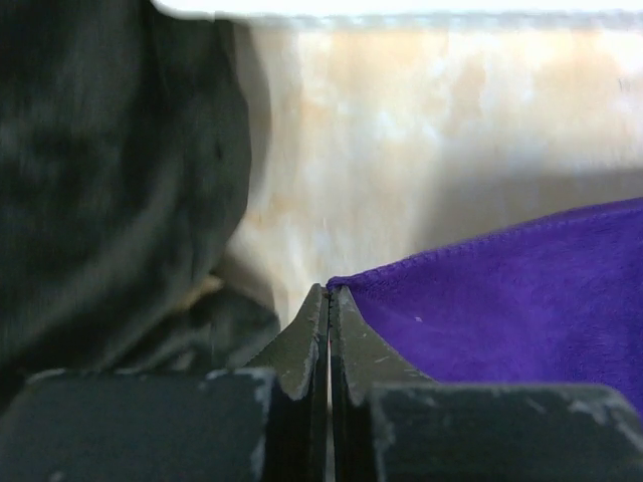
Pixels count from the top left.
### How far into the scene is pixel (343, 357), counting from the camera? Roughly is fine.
9 cm.

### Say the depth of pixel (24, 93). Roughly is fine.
Pixel (24, 93) sits about 14 cm away.

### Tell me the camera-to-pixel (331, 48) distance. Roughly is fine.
I'd say 23 cm.

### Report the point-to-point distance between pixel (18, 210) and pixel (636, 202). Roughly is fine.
It's about 26 cm.

